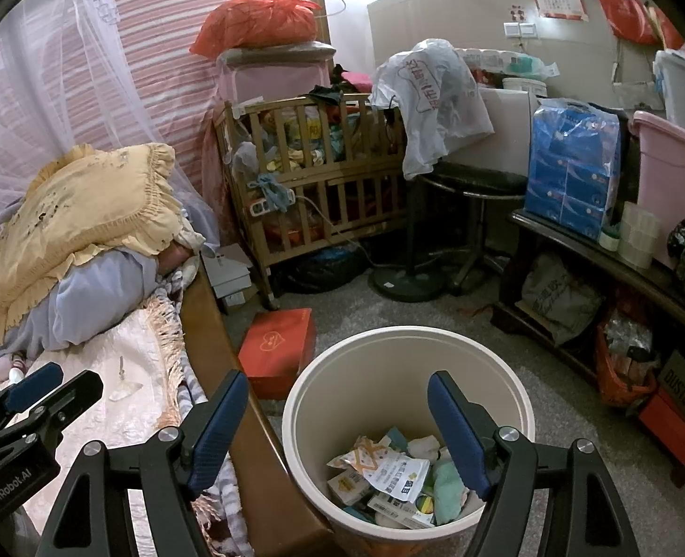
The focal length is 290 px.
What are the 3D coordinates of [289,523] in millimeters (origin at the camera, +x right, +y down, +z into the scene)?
(-43, 205, 176)

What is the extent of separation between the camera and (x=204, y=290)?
1.737ft

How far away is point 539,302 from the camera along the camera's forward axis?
79.5cm

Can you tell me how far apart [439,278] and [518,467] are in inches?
48.77

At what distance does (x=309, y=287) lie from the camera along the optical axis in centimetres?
126.1

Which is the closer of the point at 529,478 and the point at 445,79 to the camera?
the point at 529,478

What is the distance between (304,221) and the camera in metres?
1.146

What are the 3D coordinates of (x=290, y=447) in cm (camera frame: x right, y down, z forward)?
(-4.8, 15.6, 23.4)

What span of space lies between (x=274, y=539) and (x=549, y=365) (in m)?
0.975

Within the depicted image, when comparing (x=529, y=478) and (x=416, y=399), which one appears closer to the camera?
(x=529, y=478)

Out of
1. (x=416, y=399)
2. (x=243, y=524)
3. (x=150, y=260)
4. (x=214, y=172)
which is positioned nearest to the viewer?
(x=243, y=524)

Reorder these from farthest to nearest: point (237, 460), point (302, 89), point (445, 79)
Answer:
point (302, 89) > point (445, 79) > point (237, 460)

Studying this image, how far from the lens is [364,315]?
1.139 m

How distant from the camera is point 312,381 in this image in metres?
0.317

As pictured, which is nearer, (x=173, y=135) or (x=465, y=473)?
(x=465, y=473)

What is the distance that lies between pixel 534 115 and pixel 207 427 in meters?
0.977

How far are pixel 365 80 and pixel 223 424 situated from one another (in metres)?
1.555

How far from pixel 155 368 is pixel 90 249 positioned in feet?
0.956

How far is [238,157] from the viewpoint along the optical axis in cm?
87.7

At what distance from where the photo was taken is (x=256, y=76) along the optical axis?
1009 mm

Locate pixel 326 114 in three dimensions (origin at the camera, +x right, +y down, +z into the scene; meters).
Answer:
(-0.055, -0.631, 0.986)

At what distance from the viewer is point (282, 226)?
3.640ft

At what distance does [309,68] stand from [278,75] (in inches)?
6.18
